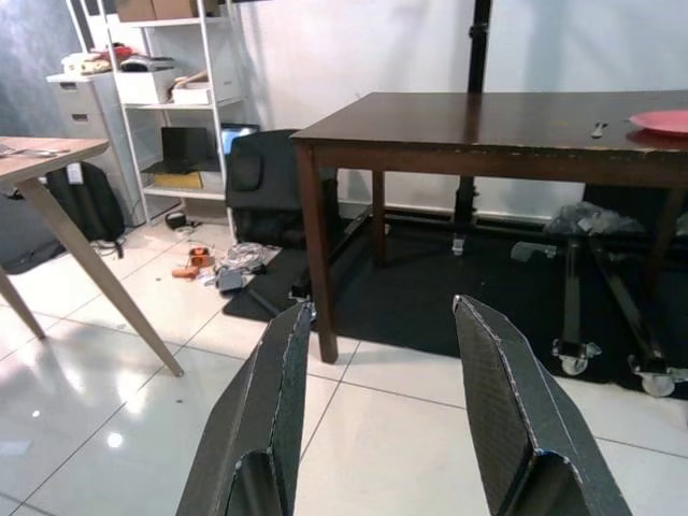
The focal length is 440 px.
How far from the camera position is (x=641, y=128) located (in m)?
0.806

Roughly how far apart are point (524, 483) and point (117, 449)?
1.196 meters

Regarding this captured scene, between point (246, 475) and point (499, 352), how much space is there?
50 mm

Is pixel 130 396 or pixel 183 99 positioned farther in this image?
pixel 183 99

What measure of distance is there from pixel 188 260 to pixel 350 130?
1.170 metres

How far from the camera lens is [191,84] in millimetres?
1823

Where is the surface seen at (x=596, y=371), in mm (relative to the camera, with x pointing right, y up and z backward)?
(625, -292, -1094)

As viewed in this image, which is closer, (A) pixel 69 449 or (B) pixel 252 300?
(A) pixel 69 449

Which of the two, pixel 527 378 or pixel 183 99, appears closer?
pixel 527 378

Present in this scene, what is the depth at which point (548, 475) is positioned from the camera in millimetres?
66

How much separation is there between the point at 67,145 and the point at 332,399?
0.832 meters

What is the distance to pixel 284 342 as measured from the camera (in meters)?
0.088

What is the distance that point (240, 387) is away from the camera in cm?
7.8

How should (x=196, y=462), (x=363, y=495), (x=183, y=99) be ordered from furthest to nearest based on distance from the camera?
(x=183, y=99) > (x=363, y=495) > (x=196, y=462)

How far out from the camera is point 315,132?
0.916 m

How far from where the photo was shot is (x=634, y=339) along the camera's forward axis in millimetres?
1086

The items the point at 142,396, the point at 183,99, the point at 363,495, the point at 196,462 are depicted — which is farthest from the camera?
the point at 183,99

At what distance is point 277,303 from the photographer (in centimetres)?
147.5

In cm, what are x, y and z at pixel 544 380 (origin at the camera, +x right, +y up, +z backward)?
(3.5, -2.2, -7.8)

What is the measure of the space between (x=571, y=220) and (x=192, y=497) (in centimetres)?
166.6

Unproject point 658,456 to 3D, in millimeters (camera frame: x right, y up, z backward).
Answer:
(632, -409, -884)

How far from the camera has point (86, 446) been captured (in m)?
1.040
